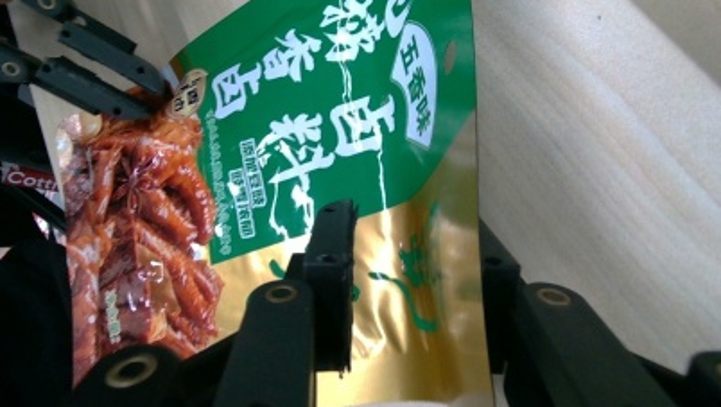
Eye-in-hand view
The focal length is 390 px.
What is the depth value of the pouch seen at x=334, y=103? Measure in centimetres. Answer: 13.6 centimetres.
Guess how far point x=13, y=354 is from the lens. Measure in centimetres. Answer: 26.2 centimetres.
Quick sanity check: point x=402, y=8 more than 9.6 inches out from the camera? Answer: No.
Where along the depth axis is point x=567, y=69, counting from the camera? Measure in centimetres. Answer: 11.4 centimetres.
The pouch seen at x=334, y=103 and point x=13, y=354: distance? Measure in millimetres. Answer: 296 millimetres.
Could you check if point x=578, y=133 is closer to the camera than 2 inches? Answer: No.
